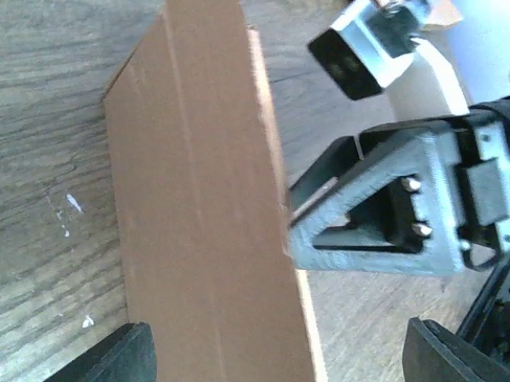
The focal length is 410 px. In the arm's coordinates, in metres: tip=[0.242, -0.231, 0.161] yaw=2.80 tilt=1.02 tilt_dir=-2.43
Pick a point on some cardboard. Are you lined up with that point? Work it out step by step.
Cardboard: pixel (212, 278)
Going straight down, the gripper lands at: (90, 359)
Error right in the image ≈ 0.015 m
Error up in the image ≈ 0.027 m
Image right, in the arm's axes = (cos(yaw), sin(yaw)) = (cos(2.80), sin(2.80)) = (-0.942, 0.335)
Image up, in the arm's axes = (-sin(yaw), cos(yaw)) = (-0.335, -0.942)
Move = error right * image right + error up * image up = 0.015 * (-0.942, 0.335) + 0.027 * (-0.335, -0.942) = (-0.023, -0.020) m
Goal = tip + move = (0.242, -0.231) + (-0.023, -0.020) = (0.219, -0.251) m
Length of the move = sqrt((-0.023)^2 + (-0.020)^2) = 0.030 m
Lined up (within 0.02 m)? 0.030 >= 0.02, so no
